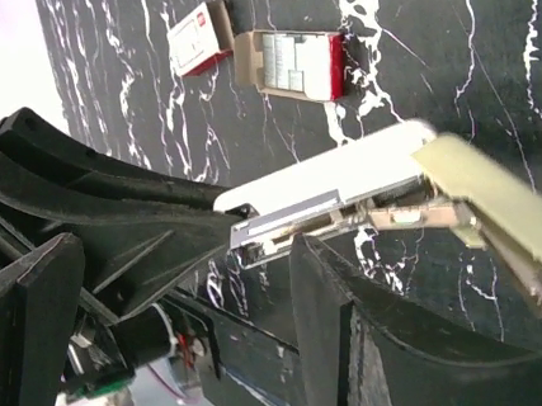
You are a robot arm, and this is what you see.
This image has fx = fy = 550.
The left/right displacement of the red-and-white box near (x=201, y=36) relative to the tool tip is 4 millimeters right.
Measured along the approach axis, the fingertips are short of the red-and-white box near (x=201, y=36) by 258 millimeters.
